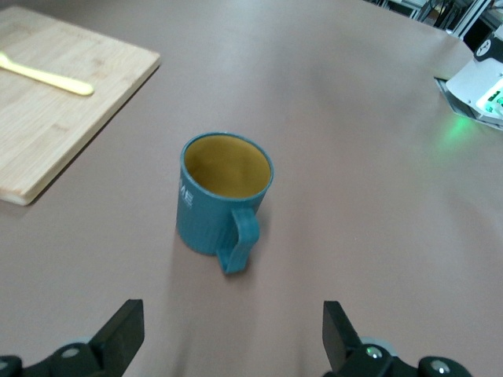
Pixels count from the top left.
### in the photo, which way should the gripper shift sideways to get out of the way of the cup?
right

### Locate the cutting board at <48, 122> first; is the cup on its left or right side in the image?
right

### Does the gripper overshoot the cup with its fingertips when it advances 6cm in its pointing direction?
No.

